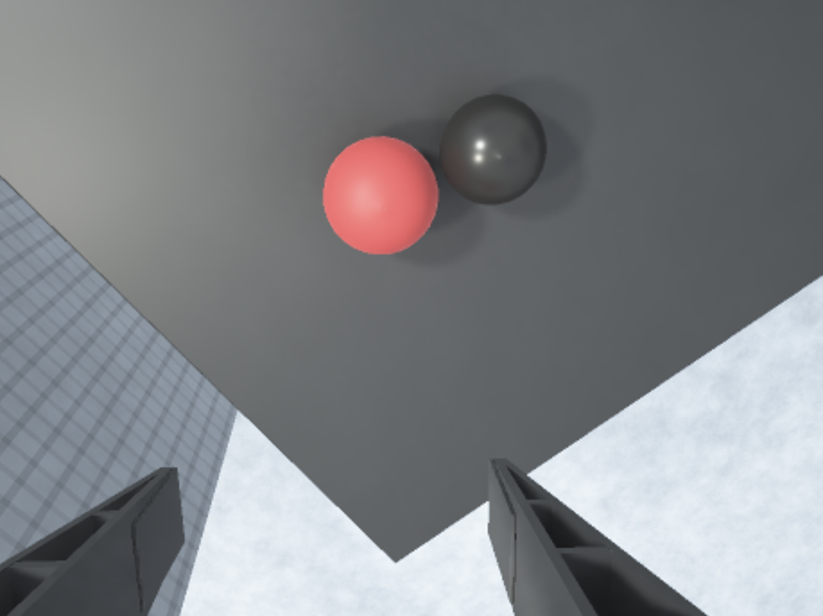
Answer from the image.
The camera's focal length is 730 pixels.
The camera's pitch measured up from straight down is 20 degrees.
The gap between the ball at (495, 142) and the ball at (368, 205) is 0.006 m.
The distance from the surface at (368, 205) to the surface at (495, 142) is 0.083 m.
